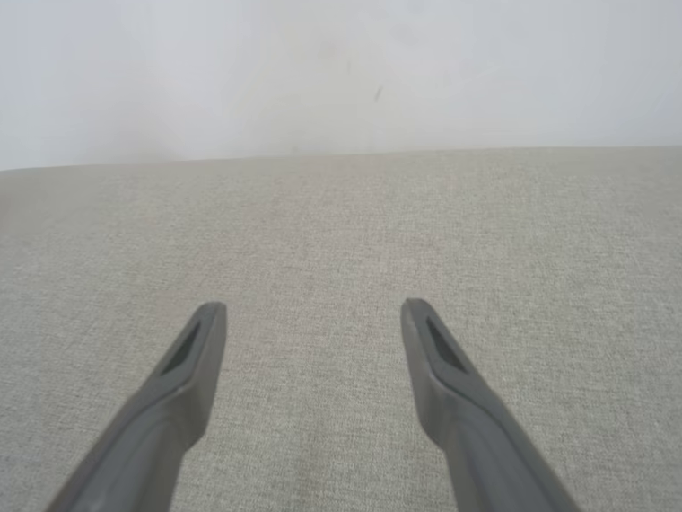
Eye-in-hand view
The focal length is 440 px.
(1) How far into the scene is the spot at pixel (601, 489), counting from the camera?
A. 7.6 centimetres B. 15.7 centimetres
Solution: B.
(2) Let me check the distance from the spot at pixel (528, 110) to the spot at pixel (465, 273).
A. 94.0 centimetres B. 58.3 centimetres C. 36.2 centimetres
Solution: C.
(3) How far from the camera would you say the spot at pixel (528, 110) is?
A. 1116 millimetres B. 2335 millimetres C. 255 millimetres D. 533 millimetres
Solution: D.
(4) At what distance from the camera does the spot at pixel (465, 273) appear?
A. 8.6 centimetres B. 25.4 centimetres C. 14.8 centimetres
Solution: B.
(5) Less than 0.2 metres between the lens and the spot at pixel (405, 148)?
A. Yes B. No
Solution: B.
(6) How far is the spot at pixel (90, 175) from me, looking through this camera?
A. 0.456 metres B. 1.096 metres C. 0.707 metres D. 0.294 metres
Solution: A.
